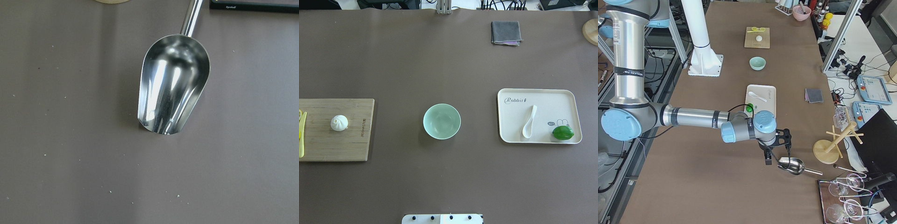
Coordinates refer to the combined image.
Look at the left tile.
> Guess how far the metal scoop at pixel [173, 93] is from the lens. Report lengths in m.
0.320 m.
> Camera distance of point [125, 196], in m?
0.325 m.
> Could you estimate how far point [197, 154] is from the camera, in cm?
33.1 cm.
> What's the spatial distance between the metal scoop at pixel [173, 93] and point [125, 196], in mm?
171 mm.
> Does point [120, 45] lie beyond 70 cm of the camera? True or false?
False.
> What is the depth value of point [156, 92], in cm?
32.1 cm.
